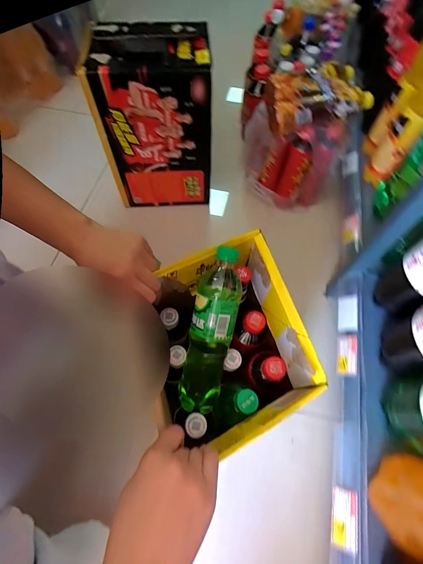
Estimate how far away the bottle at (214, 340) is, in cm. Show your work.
Endpoints: (228, 246), (197, 412)
Actual span ≈ 24.7 cm
Span in the image = √((228 − 197)² + (412 − 246)²) = 169 px
Focal length ≈ 290 px
Distance from the camera = focal length × actual span ÷ span in the image = 290 × 24.7 ÷ 169 = 42.4 cm
